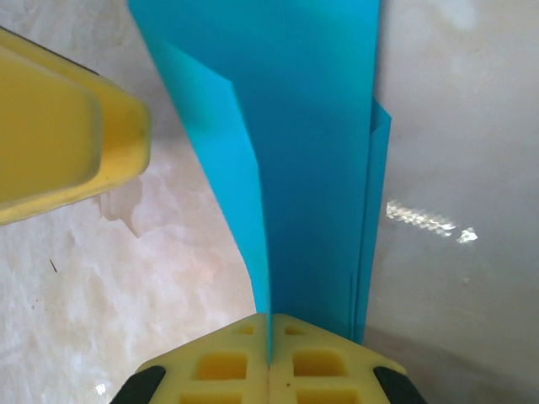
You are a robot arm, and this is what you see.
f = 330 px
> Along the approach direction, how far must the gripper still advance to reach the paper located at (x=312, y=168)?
1.7 cm
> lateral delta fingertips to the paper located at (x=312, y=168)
right by 1.1 cm
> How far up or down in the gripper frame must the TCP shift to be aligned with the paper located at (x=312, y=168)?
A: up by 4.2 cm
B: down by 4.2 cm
A
